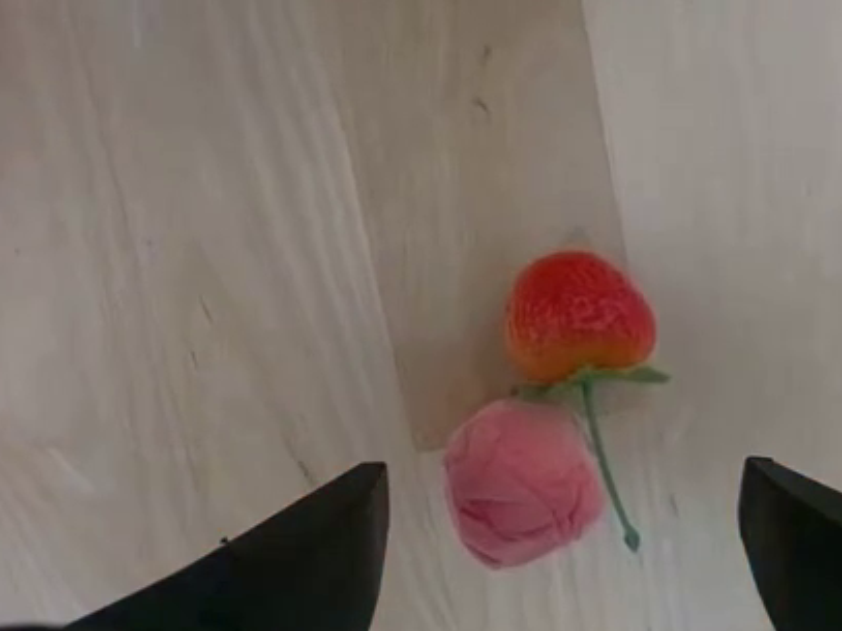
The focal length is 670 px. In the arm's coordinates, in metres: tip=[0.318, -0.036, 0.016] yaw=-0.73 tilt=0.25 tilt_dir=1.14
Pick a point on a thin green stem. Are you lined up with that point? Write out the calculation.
Thin green stem: at (588, 392)
Going straight down, the gripper lands at: (561, 478)
Offset right in the picture ≈ 0.006 m
Offset up in the picture ≈ 0.013 m
Picture right, in the arm's axes = (cos(yaw), sin(yaw)) = (cos(-0.73), sin(-0.73)) = (0.745, -0.667)
Picture up, in the arm's axes = (-sin(yaw), cos(yaw)) = (0.667, 0.745)
Move = offset right × picture right + offset up × picture up = 0.006 × (0.745, -0.667) + 0.013 × (0.667, 0.745) = (0.013, 0.006) m
Goal = tip + move = (0.318, -0.036) + (0.013, 0.006) = (0.331, -0.030) m
Distance to move = √(0.013² + 0.006²) = 0.014 m
Lined up (within 0.02 m)? 0.014 < 0.02, so yes
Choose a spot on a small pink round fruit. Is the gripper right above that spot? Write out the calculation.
Small pink round fruit: at (520, 464)
Going straight down, the gripper lands at: (561, 478)
Offset right in the picture ≈ -0.006 m
Offset up in the picture ≈ 0.002 m
Picture right, in the arm's axes = (cos(yaw), sin(yaw)) = (cos(-0.73), sin(-0.73)) = (0.745, -0.667)
Picture up, in the arm's axes = (-sin(yaw), cos(yaw)) = (0.667, 0.745)
Move = offset right × picture right + offset up × picture up = -0.006 × (0.745, -0.667) + 0.002 × (0.667, 0.745) = (-0.003, 0.005) m
Goal = tip + move = (0.318, -0.036) + (-0.003, 0.005) = (0.315, -0.031) m
Distance to move = √((-0.003)² + 0.005²) = 0.006 m
Lined up (within 0.02 m)? 0.006 < 0.02, so yes
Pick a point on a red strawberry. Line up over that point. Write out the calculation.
Red strawberry: at (580, 321)
Going straight down, the gripper lands at: (561, 478)
Offset right in the picture ≈ 0.003 m
Offset up in the picture ≈ 0.027 m
Picture right, in the arm's axes = (cos(yaw), sin(yaw)) = (cos(-0.73), sin(-0.73)) = (0.745, -0.667)
Picture up, in the arm's axes = (-sin(yaw), cos(yaw)) = (0.667, 0.745)
Move = offset right × picture right + offset up × picture up = 0.003 × (0.745, -0.667) + 0.027 × (0.667, 0.745) = (0.020, 0.018) m
Goal = tip + move = (0.318, -0.036) + (0.020, 0.018) = (0.338, -0.018) m
Distance to move = √(0.020² + 0.018²) = 0.027 m
Lined up already (within 0.02 m)? 0.027 ≥ 0.02, so no
